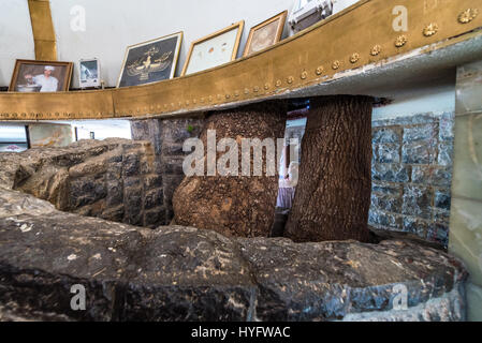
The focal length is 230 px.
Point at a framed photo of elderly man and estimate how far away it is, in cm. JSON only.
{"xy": [41, 76], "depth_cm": 159.9}
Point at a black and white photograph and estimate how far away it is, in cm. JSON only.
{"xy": [89, 73], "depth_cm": 159.4}
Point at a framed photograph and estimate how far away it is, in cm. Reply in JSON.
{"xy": [150, 61], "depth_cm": 146.7}
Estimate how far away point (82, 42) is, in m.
1.68
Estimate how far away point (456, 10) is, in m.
0.55
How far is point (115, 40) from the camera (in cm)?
162.6
